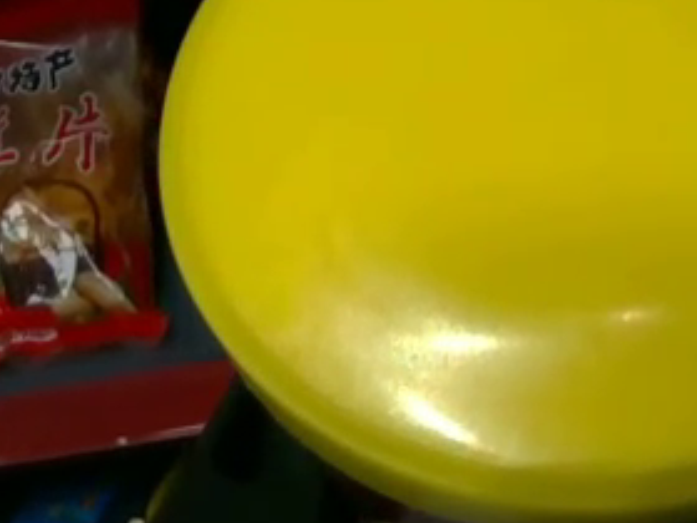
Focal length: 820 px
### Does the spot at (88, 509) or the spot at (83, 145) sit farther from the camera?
Out of the spot at (88, 509) and the spot at (83, 145), the one further from the camera is the spot at (88, 509).

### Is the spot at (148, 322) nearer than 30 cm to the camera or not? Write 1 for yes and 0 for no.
0

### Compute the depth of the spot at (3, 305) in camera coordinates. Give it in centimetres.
The spot at (3, 305) appears at a camera distance of 50.0 cm.

